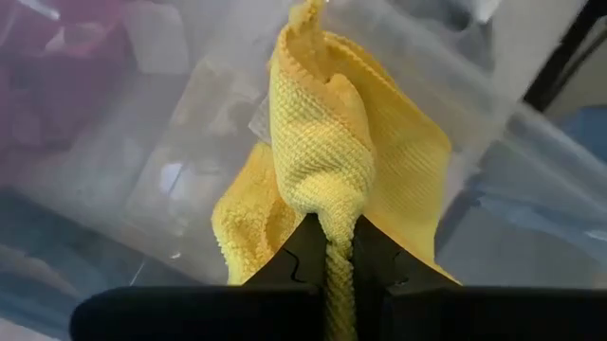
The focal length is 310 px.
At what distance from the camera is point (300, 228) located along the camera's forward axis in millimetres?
89

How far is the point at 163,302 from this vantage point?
1.32 inches

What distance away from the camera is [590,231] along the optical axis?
1.119 feet

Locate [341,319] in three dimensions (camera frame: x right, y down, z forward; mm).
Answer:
(9, 38, 78)

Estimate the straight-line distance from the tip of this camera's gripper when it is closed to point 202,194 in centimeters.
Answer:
17.5

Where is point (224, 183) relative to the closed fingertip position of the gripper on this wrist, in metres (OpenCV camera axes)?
(-0.078, -0.011, 0.148)

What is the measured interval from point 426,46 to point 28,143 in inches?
12.90

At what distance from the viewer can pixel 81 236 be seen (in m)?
0.245

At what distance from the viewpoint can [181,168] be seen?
24.8 centimetres

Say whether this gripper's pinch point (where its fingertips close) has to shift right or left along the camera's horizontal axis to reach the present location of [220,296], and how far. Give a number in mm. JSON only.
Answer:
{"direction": "left", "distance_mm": 20}

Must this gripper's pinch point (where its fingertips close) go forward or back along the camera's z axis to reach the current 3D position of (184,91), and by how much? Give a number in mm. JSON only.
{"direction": "forward", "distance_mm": 129}

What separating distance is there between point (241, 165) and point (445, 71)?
0.654ft

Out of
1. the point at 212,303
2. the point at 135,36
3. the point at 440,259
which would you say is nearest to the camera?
the point at 212,303

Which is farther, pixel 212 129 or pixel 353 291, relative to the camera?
pixel 212 129

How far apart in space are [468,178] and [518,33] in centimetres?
14.0

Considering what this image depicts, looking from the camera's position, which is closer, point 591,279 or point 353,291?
point 353,291

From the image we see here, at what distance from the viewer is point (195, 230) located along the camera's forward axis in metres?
0.261

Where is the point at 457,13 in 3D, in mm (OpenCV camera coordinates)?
(131, -138, 262)

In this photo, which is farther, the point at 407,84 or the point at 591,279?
the point at 591,279

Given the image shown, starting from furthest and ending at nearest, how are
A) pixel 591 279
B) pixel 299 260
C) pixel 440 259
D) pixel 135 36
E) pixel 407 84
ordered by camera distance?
pixel 591 279
pixel 440 259
pixel 407 84
pixel 135 36
pixel 299 260

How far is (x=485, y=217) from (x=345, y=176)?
0.280 metres

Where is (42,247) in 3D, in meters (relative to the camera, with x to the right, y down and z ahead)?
(-0.210, 0.059, 0.241)

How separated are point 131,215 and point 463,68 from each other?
1.034ft

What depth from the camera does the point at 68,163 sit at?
0.774ft

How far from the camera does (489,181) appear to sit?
12.16 inches

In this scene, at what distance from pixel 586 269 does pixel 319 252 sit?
43.8 cm

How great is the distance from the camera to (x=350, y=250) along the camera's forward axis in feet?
0.263
